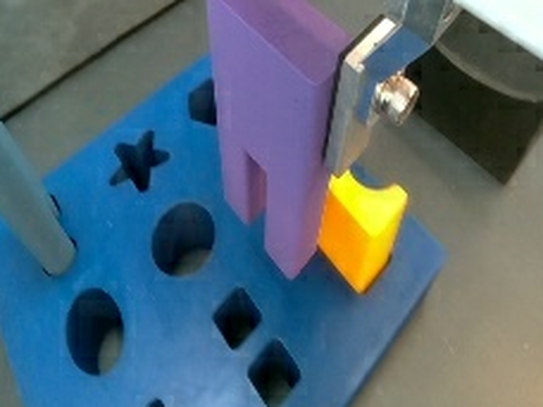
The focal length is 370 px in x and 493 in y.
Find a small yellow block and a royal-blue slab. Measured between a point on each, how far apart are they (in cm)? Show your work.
Small yellow block: at (360, 227), depth ≈ 18.9 cm
Royal-blue slab: at (175, 353), depth ≈ 21.2 cm
Difference in the image plane ≈ 11.5 cm
Depth difference = 21.2 - 18.9 = 2.3 cm
Total distance = √(difference in the image plane² + depth difference²) = √(11.5² + 2.3²) = 11.7 cm
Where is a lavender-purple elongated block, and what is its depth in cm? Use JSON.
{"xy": [275, 55], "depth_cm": 12.1}
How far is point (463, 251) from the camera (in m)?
0.286
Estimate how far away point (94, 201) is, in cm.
26.6
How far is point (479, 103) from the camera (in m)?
0.300
